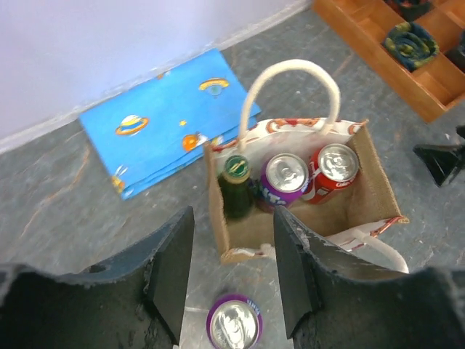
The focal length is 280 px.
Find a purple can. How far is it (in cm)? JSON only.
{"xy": [283, 183], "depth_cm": 36.7}
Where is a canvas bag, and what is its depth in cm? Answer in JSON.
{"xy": [364, 210], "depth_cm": 38.0}
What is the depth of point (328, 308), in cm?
6.0
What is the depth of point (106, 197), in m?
0.47
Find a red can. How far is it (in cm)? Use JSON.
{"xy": [333, 166], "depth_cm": 37.3}
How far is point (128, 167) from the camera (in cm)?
46.9
